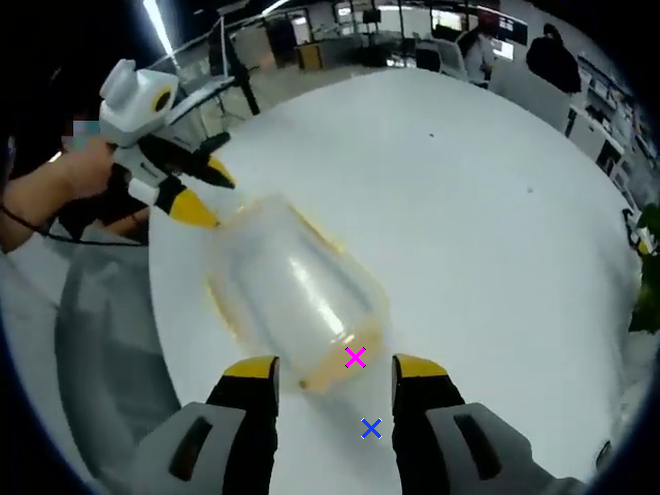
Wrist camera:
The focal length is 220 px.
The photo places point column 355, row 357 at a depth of 19.1 centimeters.
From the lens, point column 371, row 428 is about 15.2 centimeters away.
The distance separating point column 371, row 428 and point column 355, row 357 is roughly 7.5 centimeters.
